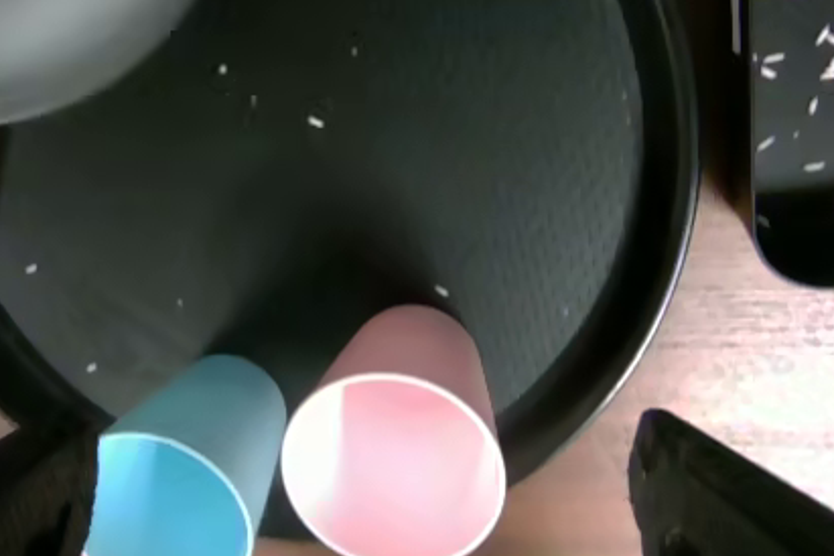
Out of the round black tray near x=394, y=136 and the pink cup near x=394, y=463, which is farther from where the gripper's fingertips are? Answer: round black tray
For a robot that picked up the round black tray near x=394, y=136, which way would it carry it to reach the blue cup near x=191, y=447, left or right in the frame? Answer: left
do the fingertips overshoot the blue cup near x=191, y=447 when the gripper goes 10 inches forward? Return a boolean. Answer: true
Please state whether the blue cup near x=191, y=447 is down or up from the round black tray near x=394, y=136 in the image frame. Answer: down
